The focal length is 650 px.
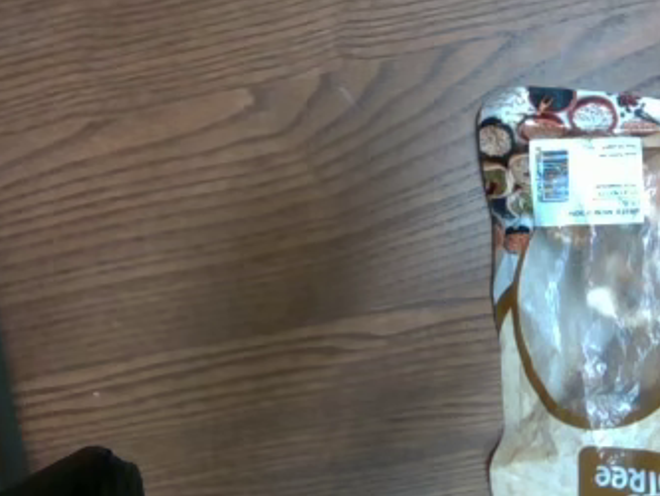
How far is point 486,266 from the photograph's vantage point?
31.4 centimetres

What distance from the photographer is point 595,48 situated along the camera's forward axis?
0.976 feet

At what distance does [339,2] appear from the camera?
1.047ft

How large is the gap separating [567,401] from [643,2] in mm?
195

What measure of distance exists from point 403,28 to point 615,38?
10.3 cm

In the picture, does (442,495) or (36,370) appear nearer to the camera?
(442,495)

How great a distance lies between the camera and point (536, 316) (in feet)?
0.97

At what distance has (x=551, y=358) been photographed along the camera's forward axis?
0.29 meters

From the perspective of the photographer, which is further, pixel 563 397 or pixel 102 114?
pixel 102 114

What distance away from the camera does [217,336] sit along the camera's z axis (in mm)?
341

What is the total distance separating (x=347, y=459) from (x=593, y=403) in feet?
0.42

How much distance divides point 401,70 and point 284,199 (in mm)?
86

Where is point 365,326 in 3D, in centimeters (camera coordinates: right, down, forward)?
(1.9, 4.0, 32.6)

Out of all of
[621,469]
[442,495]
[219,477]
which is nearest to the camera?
[621,469]

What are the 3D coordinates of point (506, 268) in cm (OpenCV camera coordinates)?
(8.5, 1.0, 30.1)

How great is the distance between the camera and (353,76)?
32.0 cm

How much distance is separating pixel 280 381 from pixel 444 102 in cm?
16.3

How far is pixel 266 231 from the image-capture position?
0.33m

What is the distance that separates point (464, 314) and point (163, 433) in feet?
0.55

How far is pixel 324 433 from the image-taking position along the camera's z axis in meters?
0.33

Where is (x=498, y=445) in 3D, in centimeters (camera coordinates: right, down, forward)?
(8.6, 10.1, 31.8)

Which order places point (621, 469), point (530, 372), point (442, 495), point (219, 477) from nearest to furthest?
point (621, 469) → point (530, 372) → point (442, 495) → point (219, 477)

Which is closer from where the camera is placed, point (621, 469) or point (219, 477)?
point (621, 469)
